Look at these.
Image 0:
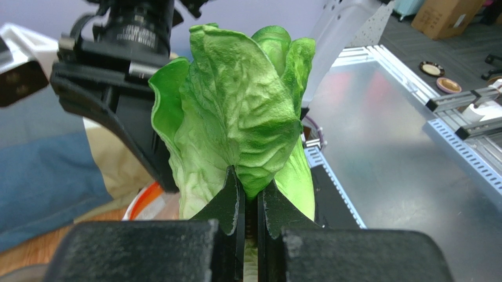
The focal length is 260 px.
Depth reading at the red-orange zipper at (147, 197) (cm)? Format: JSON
{"result_cm": 19.8}
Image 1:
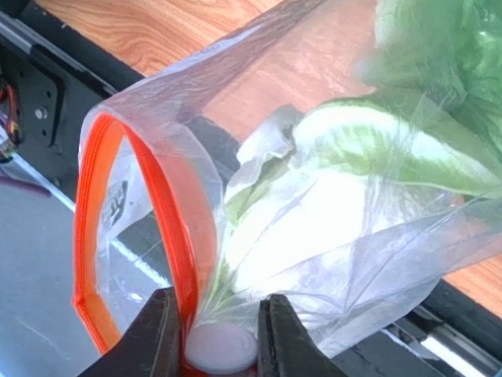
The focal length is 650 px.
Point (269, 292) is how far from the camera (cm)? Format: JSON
{"result_cm": 14.0}
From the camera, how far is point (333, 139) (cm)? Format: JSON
{"result_cm": 15.0}
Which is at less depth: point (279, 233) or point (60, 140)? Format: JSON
{"result": "point (279, 233)"}
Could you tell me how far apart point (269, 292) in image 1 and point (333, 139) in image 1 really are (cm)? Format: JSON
{"result_cm": 3.8}
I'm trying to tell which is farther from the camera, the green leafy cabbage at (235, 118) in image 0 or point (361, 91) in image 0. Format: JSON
{"result": "point (361, 91) in image 0"}
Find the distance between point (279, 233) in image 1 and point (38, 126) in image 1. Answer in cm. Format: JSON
{"result_cm": 51.1}
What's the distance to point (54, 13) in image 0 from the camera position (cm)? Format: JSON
{"result_cm": 53.0}
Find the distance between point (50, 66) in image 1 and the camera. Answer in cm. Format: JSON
{"result_cm": 57.3}
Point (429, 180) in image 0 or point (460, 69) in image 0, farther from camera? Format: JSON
{"result": "point (460, 69) in image 0"}
